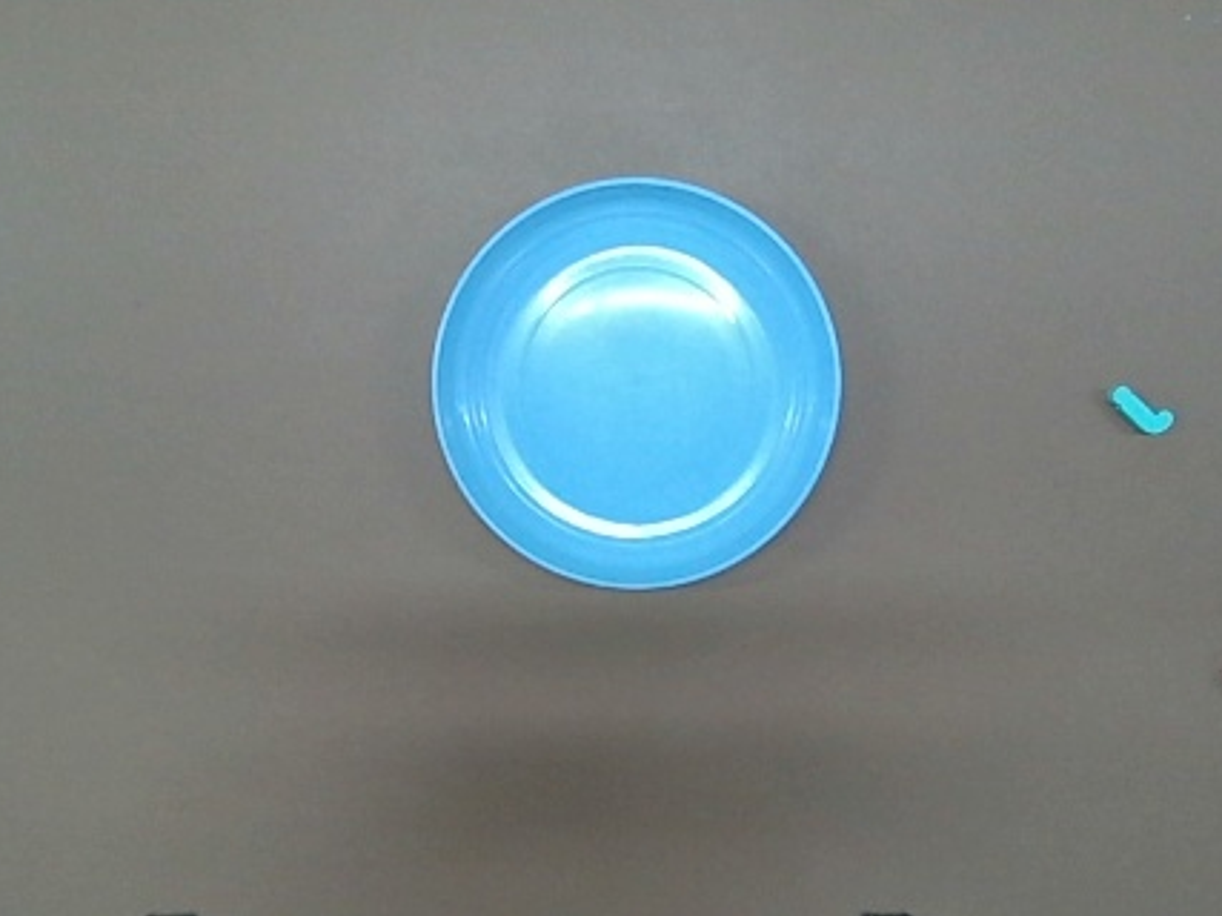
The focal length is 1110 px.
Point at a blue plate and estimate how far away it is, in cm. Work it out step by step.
Position in the image: (636, 379)
Endpoints: (492, 239), (780, 527)
Span in the image = √((780 - 492)² + (527 - 239)²) = 407 px
True span ≈ 19.6 cm
Distance from the camera = focal length · true span / span in the image = 1110 · 19.6 / 407 = 53.5 cm
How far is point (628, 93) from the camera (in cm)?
54.0
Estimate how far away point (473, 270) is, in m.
0.529
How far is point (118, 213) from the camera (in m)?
0.554
